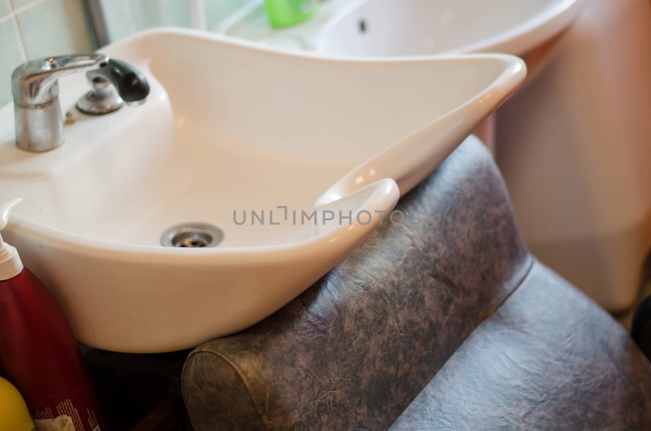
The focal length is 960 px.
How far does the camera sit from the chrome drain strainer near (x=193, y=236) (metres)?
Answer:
1.162 m
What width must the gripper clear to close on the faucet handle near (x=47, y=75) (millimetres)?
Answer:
43 mm
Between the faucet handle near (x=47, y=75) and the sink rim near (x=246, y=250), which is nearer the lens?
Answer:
the sink rim
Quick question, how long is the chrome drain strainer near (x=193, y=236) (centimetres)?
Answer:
7.6 cm
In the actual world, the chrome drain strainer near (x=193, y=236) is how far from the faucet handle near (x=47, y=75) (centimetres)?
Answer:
25.7 cm
